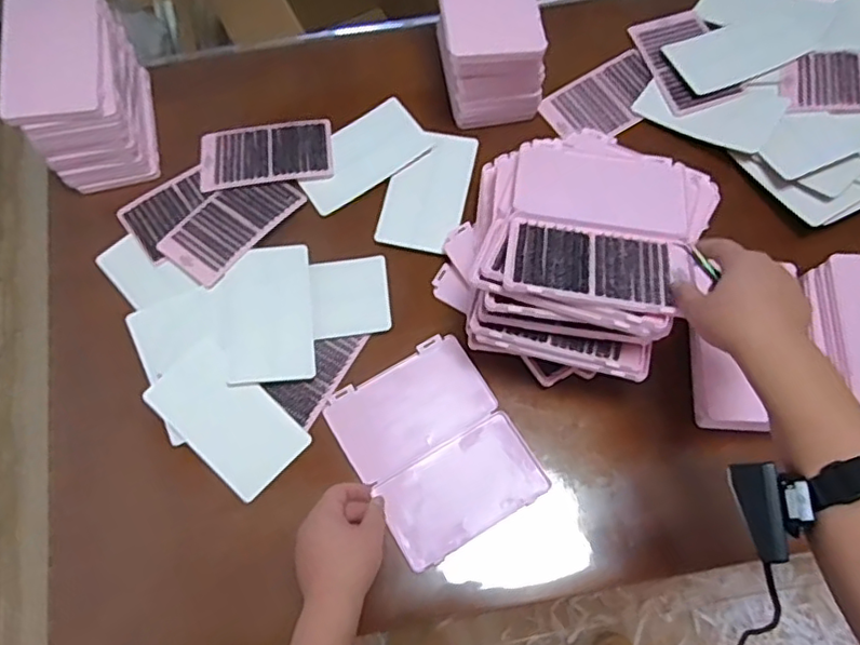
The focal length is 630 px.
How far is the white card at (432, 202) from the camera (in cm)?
82.6
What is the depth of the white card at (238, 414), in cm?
72.9
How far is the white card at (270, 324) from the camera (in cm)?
76.0
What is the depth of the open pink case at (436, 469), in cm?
73.1
